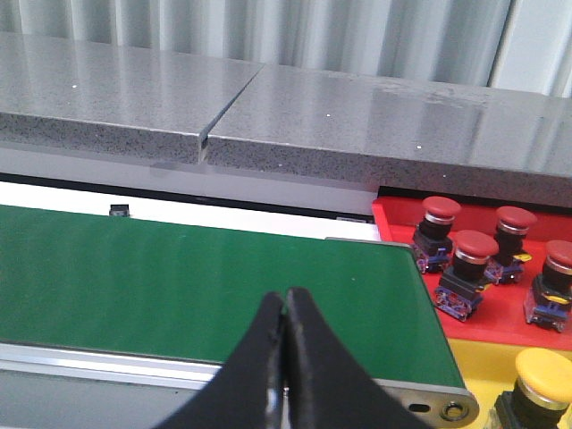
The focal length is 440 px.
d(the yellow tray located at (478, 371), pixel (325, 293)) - 5.4 inches
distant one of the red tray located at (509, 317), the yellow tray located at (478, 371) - the red tray
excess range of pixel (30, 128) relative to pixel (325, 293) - 8.8 inches
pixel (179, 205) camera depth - 22.1 inches
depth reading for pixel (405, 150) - 21.2 inches
